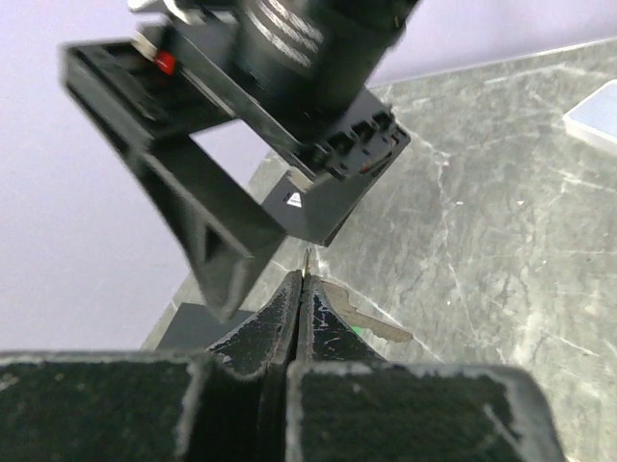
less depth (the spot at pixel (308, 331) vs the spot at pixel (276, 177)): The spot at pixel (308, 331).
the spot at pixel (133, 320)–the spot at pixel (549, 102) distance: 65.7 centimetres.
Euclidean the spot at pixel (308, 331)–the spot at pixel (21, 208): 58.1 centimetres.
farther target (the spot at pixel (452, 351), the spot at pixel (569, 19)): The spot at pixel (569, 19).
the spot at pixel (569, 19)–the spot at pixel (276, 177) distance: 49.3 centimetres.
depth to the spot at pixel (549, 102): 49.6 centimetres.
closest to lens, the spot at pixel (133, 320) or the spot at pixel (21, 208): The spot at pixel (21, 208).
